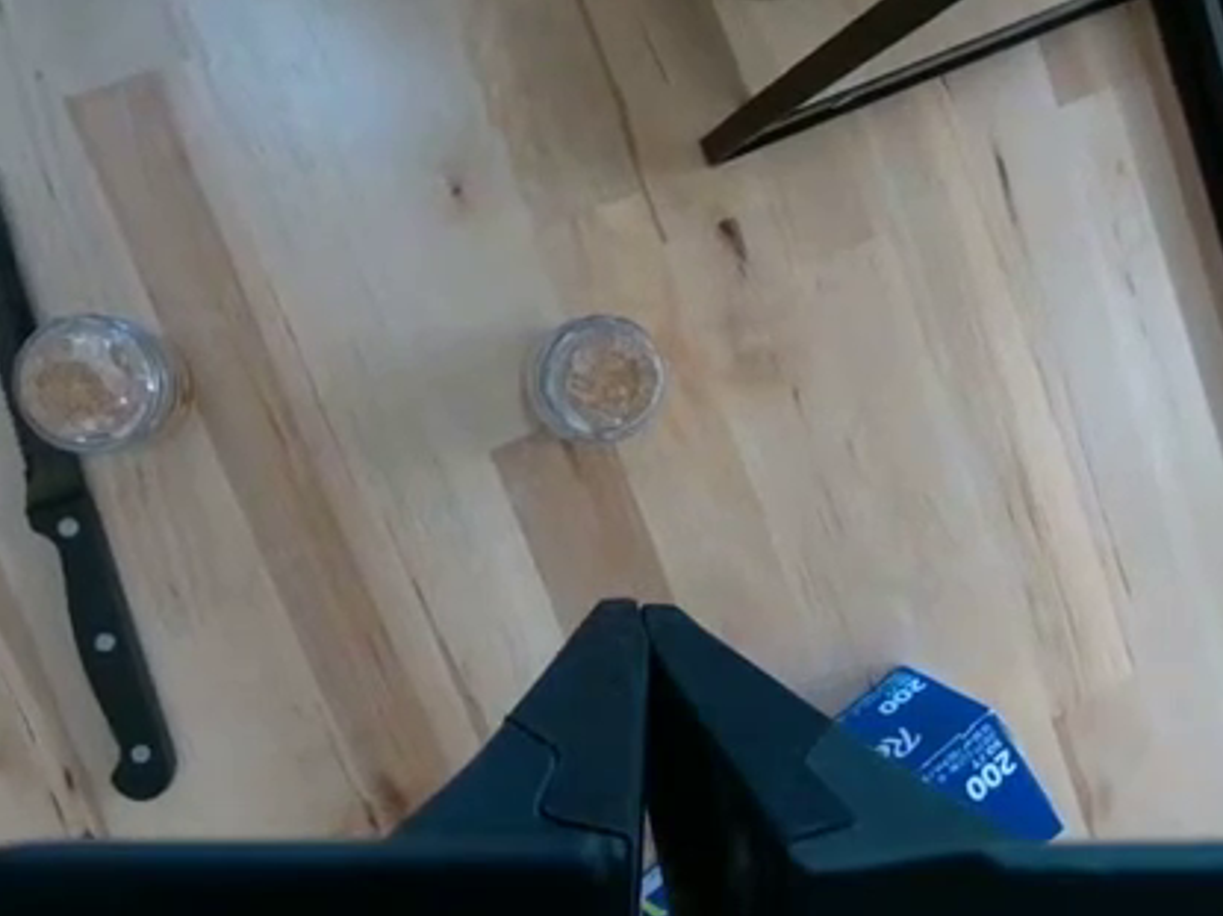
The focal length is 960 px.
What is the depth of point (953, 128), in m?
0.369
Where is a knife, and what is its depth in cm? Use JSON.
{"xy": [57, 505], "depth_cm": 31.0}
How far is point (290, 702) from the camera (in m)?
0.334
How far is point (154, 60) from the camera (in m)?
0.313
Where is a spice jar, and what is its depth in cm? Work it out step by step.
Location: (98, 375)
Opposite edges: (100, 316), (100, 452)
Span in the image = 452 − 316 = 136 px
True span ≈ 3.8 cm
Depth = focal length × true span ÷ span in the image = 960 × 3.8 ÷ 136 = 26.8 cm
